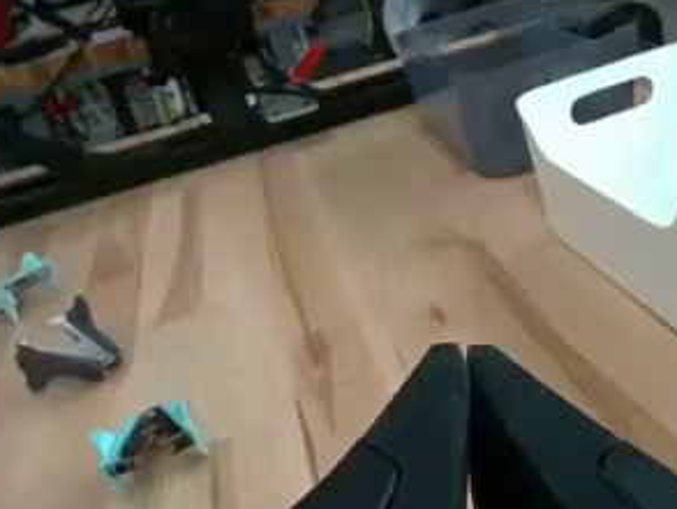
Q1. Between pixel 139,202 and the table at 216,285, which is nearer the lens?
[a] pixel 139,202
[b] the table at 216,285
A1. [b] the table at 216,285

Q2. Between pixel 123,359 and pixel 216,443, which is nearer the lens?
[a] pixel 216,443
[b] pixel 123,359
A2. [a] pixel 216,443

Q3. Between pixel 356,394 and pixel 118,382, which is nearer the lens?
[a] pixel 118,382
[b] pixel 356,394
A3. [b] pixel 356,394

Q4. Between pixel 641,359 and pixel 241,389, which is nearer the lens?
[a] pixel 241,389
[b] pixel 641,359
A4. [b] pixel 641,359

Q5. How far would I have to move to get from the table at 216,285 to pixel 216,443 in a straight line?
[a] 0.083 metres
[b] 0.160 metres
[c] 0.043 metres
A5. [b] 0.160 metres

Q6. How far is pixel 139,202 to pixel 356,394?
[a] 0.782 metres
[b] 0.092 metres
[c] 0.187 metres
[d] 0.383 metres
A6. [d] 0.383 metres

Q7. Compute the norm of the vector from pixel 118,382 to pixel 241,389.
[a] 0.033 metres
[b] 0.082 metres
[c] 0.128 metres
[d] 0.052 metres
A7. [b] 0.082 metres

